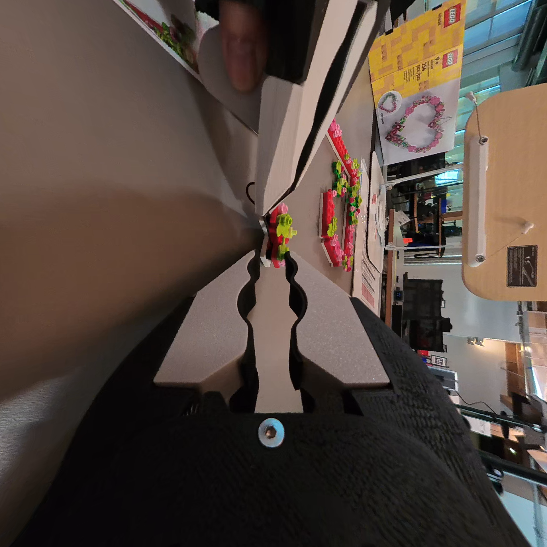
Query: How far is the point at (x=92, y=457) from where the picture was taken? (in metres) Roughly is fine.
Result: It's roughly 0.05 m from the lens.
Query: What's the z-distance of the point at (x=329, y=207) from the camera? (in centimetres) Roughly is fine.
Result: 24 cm from the camera.
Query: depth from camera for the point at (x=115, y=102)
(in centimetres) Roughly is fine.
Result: Approximately 9 cm.
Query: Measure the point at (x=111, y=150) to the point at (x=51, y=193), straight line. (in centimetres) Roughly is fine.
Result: roughly 3 cm
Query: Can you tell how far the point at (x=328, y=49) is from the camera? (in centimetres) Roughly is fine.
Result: Depth: 8 cm.
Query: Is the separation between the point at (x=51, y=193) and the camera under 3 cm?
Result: no
